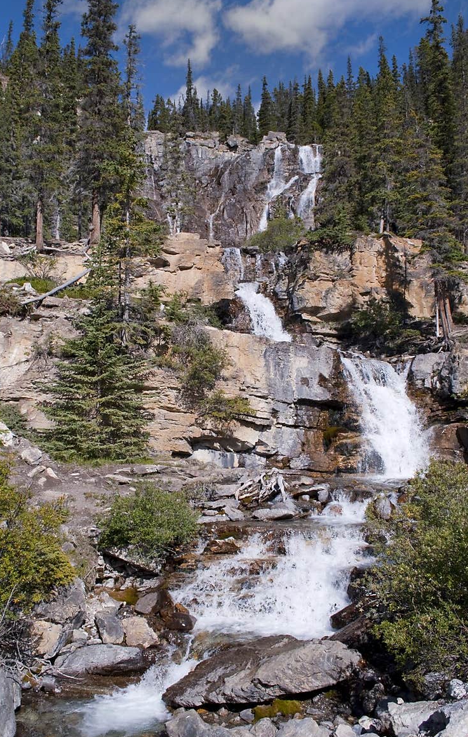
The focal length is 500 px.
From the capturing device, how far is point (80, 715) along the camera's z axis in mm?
8261

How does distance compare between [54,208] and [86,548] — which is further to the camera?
[54,208]

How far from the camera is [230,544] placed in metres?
13.5

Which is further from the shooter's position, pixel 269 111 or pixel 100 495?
pixel 269 111

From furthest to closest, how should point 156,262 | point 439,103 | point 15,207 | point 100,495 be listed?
1. point 439,103
2. point 15,207
3. point 156,262
4. point 100,495

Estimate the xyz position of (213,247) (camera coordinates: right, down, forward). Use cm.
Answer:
(-127, -724, 3023)

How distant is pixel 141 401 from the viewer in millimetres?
20387

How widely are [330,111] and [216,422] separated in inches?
2149

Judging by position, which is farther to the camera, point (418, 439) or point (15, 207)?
point (15, 207)

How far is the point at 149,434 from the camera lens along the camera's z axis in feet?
67.5

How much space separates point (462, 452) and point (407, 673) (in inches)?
579

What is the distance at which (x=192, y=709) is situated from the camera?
835 cm

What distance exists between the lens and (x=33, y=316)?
22440mm

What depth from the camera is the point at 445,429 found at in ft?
72.3

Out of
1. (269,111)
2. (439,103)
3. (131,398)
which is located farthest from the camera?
(269,111)

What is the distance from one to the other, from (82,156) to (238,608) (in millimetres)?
27725

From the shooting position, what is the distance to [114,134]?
99.5 ft

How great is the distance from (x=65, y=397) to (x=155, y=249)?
8.67m

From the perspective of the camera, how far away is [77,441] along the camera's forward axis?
18.6 meters

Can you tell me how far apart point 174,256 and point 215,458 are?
41.6 feet

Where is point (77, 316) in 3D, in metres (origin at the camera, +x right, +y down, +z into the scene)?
(-7.12, -2.38, 22.71)

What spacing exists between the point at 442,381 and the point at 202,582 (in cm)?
1647

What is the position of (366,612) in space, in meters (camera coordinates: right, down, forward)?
(2.43, 4.50, 9.21)
